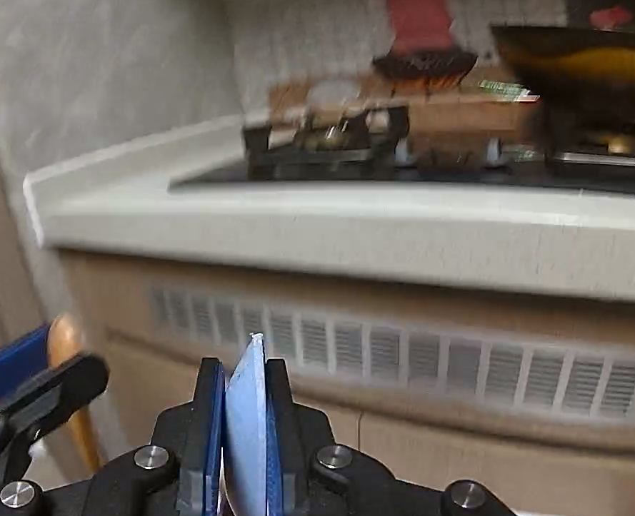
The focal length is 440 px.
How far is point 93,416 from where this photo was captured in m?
0.700

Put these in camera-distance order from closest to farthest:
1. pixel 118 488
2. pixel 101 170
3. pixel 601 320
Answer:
pixel 118 488 → pixel 601 320 → pixel 101 170

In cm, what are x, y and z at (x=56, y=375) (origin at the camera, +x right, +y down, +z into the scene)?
(-8.1, 3.8, 11.8)

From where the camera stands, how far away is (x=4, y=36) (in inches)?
19.11

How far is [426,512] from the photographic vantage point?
67mm

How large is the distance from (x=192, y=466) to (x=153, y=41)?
0.892m

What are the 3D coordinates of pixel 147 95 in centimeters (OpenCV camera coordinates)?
(-32.1, -31.8, 76.9)

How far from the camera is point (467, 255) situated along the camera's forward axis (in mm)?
308

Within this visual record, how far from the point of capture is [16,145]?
540 millimetres

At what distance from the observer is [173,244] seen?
0.445 m

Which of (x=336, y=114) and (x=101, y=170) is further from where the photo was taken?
(x=336, y=114)

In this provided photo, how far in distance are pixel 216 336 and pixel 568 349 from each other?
1.243 feet

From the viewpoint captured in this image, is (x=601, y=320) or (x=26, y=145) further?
(x=26, y=145)

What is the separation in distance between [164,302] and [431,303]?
1.100 feet

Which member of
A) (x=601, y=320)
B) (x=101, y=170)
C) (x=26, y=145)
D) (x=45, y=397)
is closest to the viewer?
(x=45, y=397)

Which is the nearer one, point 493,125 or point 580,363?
point 580,363

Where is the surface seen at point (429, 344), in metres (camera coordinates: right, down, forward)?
(0.100, 0.075, 0.376)

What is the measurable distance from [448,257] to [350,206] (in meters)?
0.085

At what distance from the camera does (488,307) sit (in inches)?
13.35

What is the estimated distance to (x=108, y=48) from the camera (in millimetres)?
672

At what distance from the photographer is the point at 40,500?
0.056m

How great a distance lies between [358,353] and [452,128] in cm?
57.6

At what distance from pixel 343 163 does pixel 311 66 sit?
53.1 centimetres
